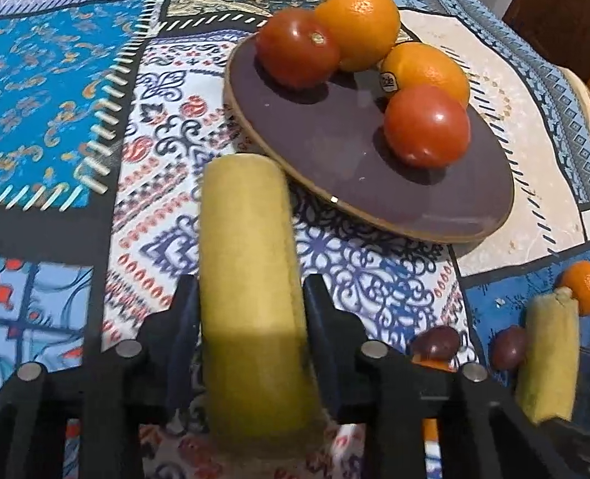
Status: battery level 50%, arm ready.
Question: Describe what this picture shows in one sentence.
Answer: A black gripper is positioned around a yellowish-green stalk-like object on a colorful patterned cloth, next to a dark plate of red and orange fruits.

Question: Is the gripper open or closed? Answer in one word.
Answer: Open

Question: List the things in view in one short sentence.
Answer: There is a dark plate with red and orange round fruits, two yellowish-green stalk-like pieces, small dark oval fruits, other orange items, a patterned cloth and a black gripper.

Question: Give me the range from the camera to the yellow cut stalk at (247, 251). Answer in mm. Roughly is fine.
Answer: 109

Question: How far is the spot at (19, 106) from me, looking through this camera (mm)? Roughly is fine.
Answer: 139

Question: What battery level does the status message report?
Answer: 50%

